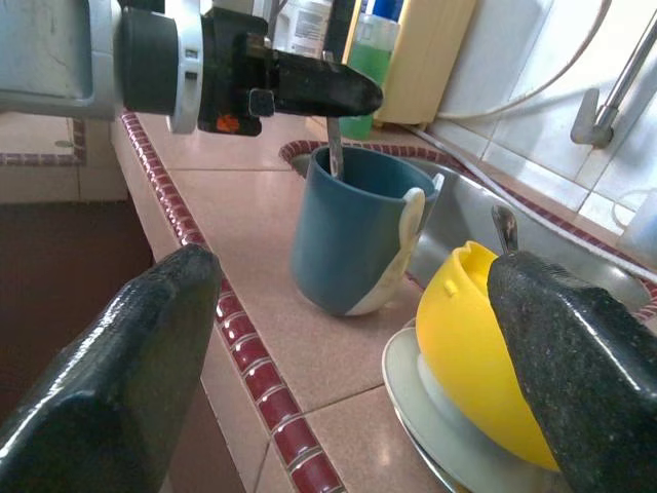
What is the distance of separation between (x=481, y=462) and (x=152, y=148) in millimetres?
425

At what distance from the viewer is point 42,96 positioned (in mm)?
179

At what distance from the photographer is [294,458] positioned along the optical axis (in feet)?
0.640

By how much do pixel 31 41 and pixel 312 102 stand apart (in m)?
0.129

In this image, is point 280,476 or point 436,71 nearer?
point 280,476

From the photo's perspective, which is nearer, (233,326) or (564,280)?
(564,280)

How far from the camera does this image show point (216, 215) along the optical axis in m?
0.361

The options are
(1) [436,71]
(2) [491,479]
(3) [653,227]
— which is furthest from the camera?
(1) [436,71]

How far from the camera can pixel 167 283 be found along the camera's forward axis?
74mm

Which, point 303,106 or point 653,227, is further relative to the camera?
point 653,227

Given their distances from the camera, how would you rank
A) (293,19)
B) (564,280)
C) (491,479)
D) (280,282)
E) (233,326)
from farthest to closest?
1. (293,19)
2. (280,282)
3. (233,326)
4. (491,479)
5. (564,280)

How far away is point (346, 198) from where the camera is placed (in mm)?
231

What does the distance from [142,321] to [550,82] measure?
2.269ft

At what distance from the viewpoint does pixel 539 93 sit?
2.150 ft

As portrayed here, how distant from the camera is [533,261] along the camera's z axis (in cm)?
8.7

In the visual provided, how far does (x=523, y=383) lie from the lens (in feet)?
0.274

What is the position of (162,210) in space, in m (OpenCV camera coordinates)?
(-0.146, -0.026, 0.360)

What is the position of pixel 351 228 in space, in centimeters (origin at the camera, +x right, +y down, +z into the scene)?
(1.3, -0.7, 23.8)

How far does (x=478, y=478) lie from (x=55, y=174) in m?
0.676

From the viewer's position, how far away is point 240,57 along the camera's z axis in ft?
0.676

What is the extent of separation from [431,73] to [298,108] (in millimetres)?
582

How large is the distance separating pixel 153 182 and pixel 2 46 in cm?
23.0

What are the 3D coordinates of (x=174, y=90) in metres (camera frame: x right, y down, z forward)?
(-0.076, -0.073, 0.201)
